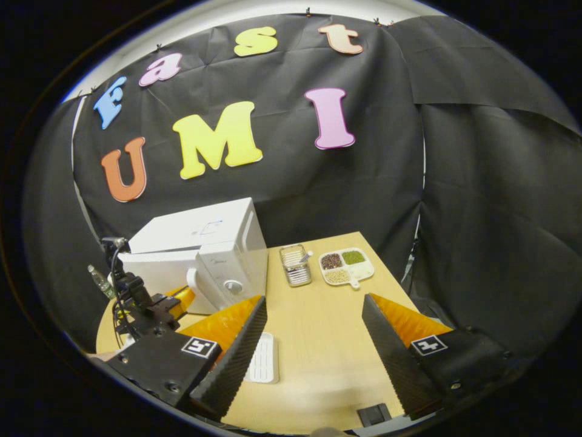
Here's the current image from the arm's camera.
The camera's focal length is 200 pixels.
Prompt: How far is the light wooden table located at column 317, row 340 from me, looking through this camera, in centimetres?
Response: The depth of the light wooden table located at column 317, row 340 is 35.4 centimetres.

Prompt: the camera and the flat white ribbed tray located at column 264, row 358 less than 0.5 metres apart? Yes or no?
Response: Yes.

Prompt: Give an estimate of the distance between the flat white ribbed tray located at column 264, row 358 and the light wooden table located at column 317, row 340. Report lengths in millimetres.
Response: Measured point to point, the flat white ribbed tray located at column 264, row 358 and the light wooden table located at column 317, row 340 are 131 millimetres apart.

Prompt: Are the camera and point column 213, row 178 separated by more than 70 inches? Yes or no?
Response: No.

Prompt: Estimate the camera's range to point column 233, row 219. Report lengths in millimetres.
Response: Point column 233, row 219 lies at roughly 495 millimetres from the camera.

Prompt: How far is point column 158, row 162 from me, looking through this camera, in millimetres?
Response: From where the picture was taken, point column 158, row 162 is about 653 millimetres away.

